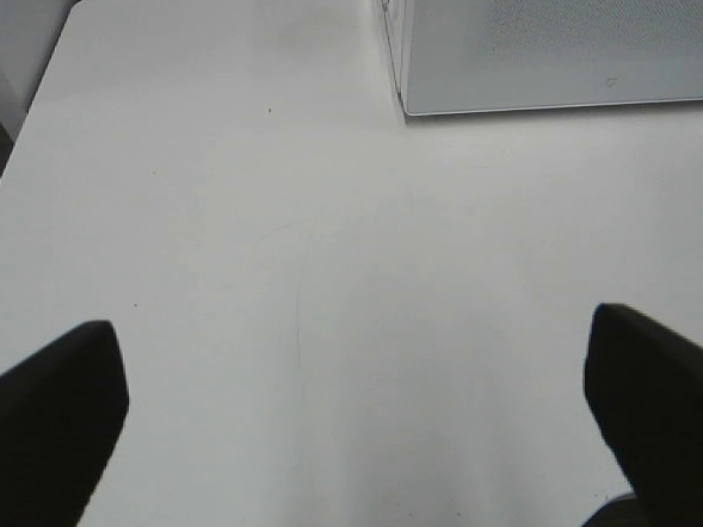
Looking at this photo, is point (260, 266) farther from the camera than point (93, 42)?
no
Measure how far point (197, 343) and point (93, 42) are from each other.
0.399 meters
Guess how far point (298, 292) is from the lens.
0.426 meters
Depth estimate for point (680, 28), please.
0.468 meters
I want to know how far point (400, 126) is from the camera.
0.533 meters
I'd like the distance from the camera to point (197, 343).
0.403 meters
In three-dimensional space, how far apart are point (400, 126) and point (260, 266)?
0.192 meters
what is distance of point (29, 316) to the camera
0.420 meters
